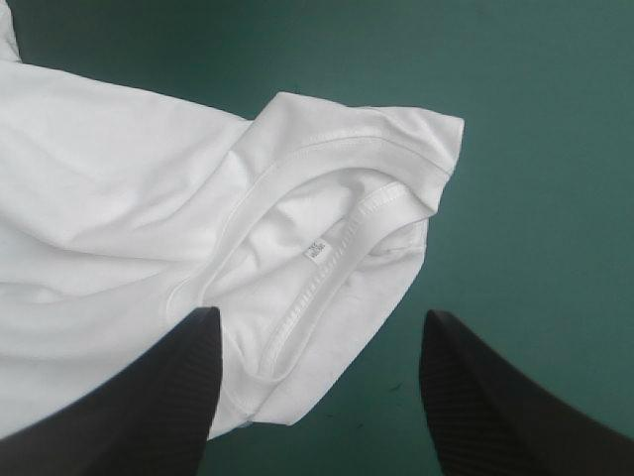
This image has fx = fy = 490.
**What is the separation between the fingertips and the small white label @ [314, 249], in millimeters? Just the number.**
184

**From the wrist camera view, how far is the ribbed collar @ [296, 307] from the fingertips, in millimeters? Just the number.**
181

**Horizontal alignment with the stitched hem @ [392, 157] requires moving which way, left or right?**
right

**Would the gripper still be short of the stitched hem @ [392, 157] after advancing 70 millimeters in the direction it points? (yes/no)**
Yes.

**State the up/down offset of the stitched hem @ [392, 157] from the gripper's pointing line in the gripper's frame. Give it in millimeters. Just the number. Count up as positive.**
+3

